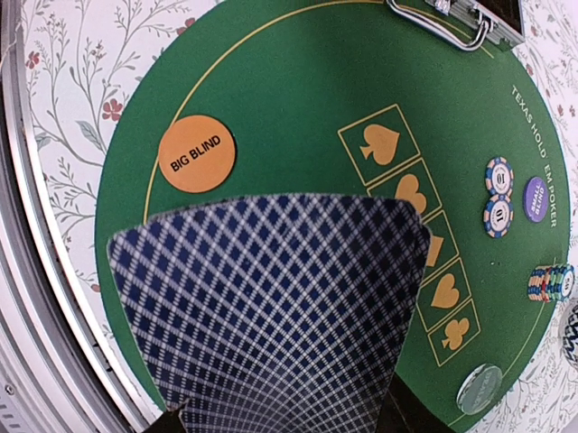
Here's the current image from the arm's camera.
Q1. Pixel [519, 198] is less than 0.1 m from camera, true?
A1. Nope

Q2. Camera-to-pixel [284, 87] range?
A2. Approx. 0.194 m

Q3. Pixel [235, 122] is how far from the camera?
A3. Approx. 0.189 m

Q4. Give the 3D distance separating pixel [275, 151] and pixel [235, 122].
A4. Approx. 0.032 m

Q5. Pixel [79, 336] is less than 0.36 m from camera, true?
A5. Yep

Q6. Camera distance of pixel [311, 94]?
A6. Approx. 0.198 m

